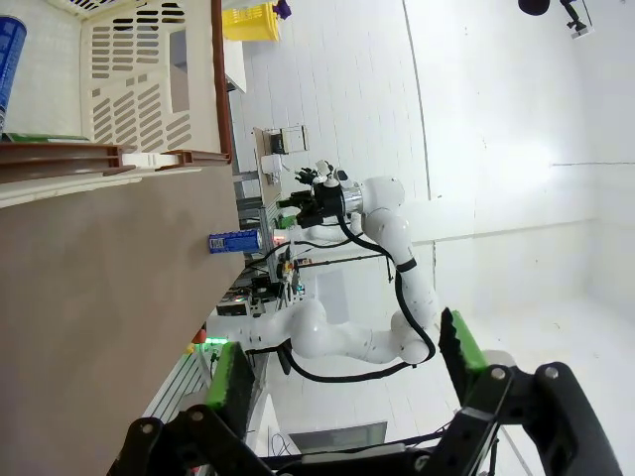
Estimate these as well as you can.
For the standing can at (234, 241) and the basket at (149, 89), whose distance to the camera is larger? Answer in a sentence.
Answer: Depth comparison of the standing can at (234, 241) and the basket at (149, 89): the farther is the standing can.
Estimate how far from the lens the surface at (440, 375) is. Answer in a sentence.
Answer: The surface at (440, 375) lies at roughly 3.87m from the camera.
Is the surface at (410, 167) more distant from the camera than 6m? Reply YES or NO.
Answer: NO
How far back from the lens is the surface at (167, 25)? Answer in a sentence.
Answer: The distance between the lens and the surface at (167, 25) is 0.35m.
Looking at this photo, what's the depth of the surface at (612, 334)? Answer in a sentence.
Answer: From the look of it, the surface at (612, 334) is 3.48m from the camera.
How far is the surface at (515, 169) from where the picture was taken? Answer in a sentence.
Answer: Seen from the camera, the surface at (515, 169) lies at a depth of 4.05m.
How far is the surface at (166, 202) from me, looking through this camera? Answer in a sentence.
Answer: The distance from the camera to the surface at (166, 202) is 0.65m.
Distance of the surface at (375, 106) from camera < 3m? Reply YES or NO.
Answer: NO
